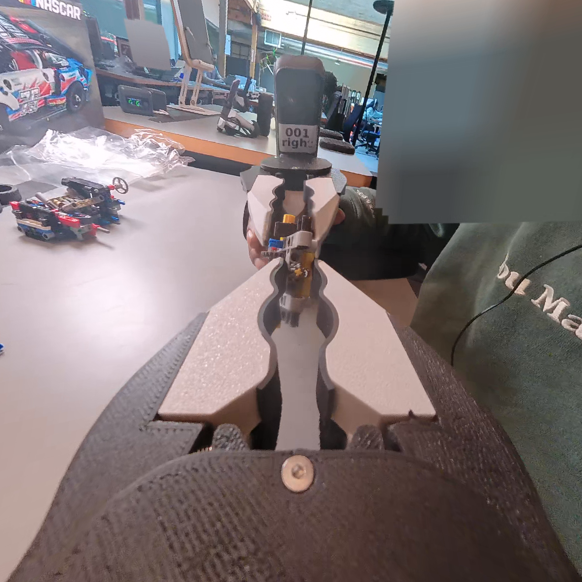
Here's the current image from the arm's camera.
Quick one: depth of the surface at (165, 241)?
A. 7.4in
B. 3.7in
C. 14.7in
C
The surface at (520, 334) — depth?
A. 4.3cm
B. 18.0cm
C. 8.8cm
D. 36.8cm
B
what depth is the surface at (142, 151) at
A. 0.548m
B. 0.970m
A
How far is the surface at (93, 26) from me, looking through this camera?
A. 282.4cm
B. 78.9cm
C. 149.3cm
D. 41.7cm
A
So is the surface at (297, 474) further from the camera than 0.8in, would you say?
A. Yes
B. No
A
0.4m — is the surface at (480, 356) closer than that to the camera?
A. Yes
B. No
A
